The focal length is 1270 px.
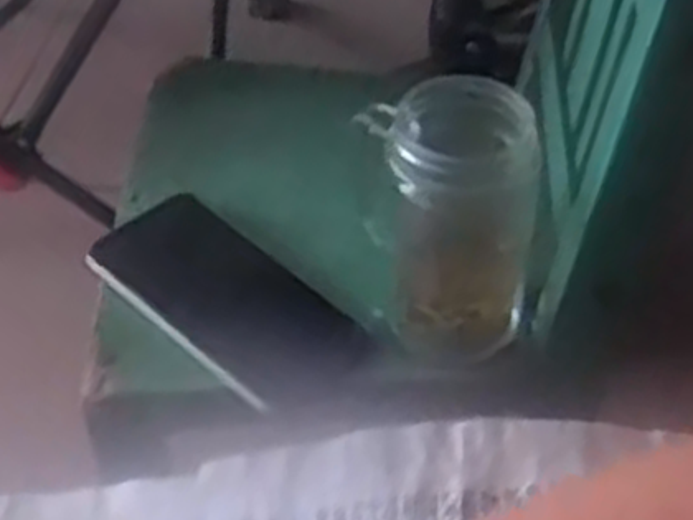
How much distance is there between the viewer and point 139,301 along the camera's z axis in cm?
71.7

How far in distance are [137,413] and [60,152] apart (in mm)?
883

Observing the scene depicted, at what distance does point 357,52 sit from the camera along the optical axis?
137.3cm

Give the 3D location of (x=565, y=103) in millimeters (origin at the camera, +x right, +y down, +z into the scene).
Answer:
(124, -89, 704)

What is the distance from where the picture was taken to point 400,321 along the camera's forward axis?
0.681m

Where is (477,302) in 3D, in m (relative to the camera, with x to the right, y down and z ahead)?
(0.072, 0.023, 0.687)

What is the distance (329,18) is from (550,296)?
0.784m

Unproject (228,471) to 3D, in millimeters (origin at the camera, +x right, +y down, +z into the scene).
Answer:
(-38, 69, 422)

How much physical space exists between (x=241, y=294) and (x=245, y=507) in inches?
11.98

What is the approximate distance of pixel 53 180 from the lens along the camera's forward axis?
1014 mm

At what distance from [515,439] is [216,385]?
310 millimetres

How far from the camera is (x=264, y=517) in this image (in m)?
0.410

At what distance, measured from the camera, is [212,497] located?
42.1cm

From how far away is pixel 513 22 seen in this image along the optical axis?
0.965m

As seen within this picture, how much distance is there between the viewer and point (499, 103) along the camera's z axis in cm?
62.5

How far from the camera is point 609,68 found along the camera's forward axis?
0.616 meters
